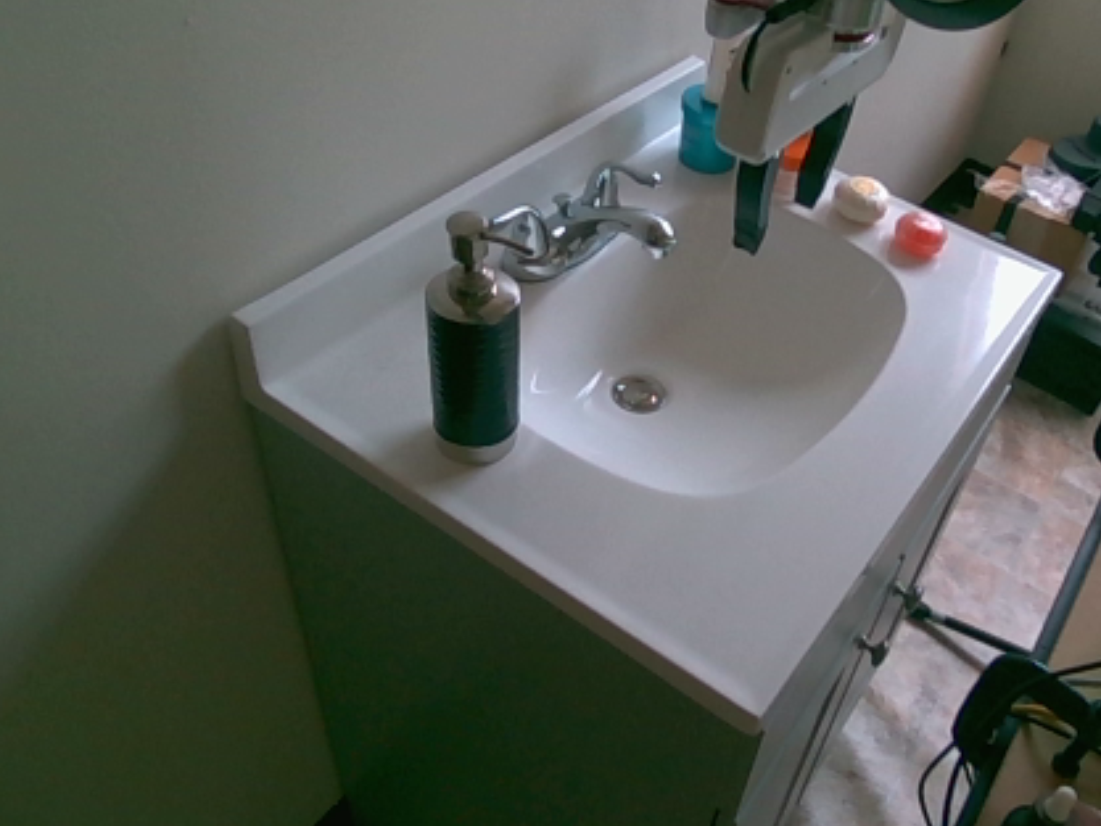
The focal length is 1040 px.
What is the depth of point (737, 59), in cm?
63.4
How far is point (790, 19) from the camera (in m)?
0.637
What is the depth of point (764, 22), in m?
0.616
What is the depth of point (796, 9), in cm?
63.4
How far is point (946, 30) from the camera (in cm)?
54.7
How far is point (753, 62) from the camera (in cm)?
62.5
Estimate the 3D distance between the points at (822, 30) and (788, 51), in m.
0.043
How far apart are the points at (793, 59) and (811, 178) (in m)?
0.181
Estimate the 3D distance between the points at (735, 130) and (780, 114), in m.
0.031
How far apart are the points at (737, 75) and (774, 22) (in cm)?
3.7
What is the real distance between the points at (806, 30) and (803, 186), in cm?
18.0
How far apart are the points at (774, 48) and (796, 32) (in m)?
0.027
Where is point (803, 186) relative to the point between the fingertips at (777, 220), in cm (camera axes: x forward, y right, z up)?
2.0, 2.2, 3.0
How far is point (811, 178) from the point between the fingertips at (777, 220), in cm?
4.6
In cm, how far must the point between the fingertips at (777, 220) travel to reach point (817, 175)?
4.8
